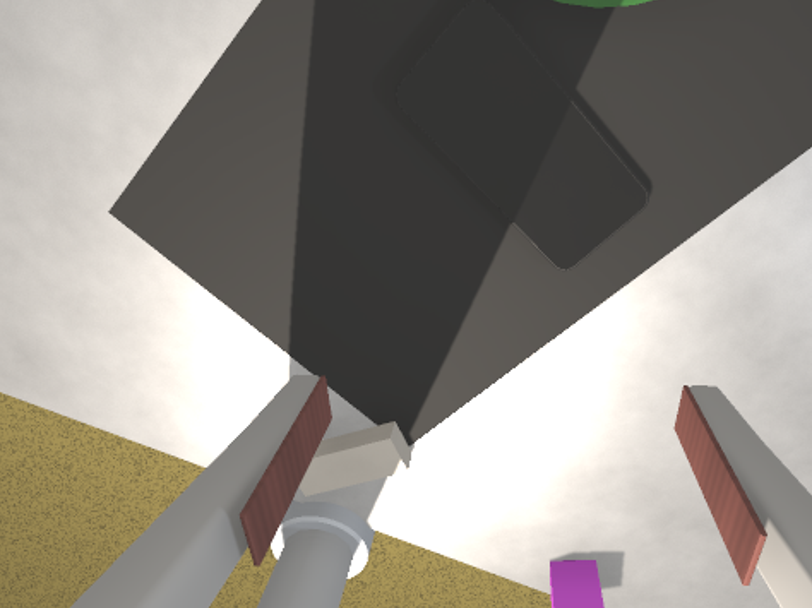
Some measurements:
The end effector points straight at the block near (x=578, y=607) after shifting 7 cm right and 37 cm down.
To bring the jaws onto the block near (x=357, y=459) vertically in the wrist view, the gripper should travel 23 cm down.
For the surface at (x=163, y=163) versus the surface at (x=458, y=23), the item nearer the tool tip is the surface at (x=458, y=23).
The arm's lateral step to align the jaws with the block near (x=357, y=459) is 12 cm left.
To be level with the block near (x=357, y=459), the gripper must still advance 24 cm.
The surface at (x=747, y=247) sits 31 cm from the gripper's fingertips.
